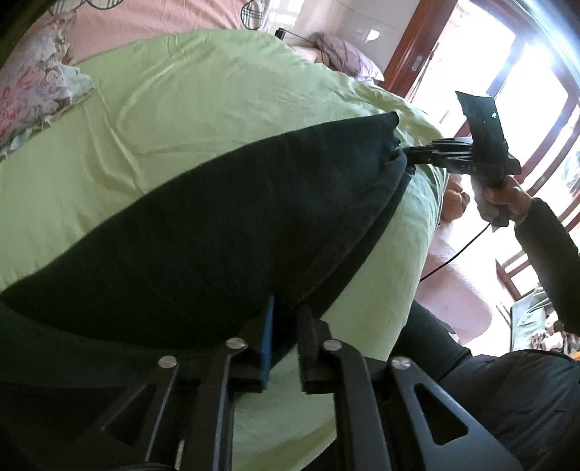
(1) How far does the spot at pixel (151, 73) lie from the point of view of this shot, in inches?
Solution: approx. 10 in
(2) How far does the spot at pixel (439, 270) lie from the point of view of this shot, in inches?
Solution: approx. 32 in
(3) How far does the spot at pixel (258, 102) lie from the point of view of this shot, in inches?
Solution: approx. 11 in
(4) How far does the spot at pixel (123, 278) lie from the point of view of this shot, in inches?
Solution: approx. 4 in
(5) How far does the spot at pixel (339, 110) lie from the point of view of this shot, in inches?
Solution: approx. 12 in
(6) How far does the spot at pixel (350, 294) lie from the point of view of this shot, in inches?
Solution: approx. 6 in
